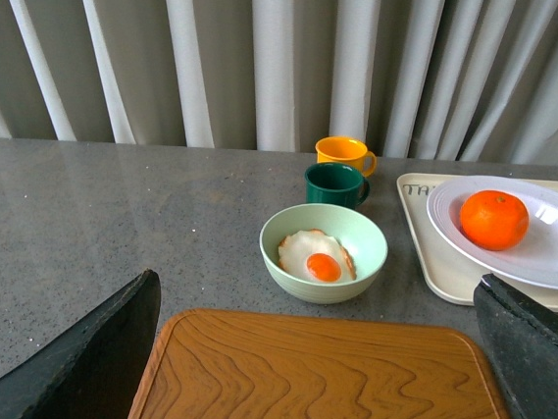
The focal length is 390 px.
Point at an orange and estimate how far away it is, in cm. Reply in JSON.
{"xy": [493, 216], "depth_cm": 44.3}
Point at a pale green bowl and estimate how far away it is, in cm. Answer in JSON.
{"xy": [359, 235], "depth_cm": 43.8}
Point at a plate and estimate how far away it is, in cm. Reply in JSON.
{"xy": [552, 257], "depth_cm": 45.9}
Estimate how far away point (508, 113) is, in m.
0.643
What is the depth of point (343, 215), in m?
0.450
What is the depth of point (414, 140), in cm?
69.3
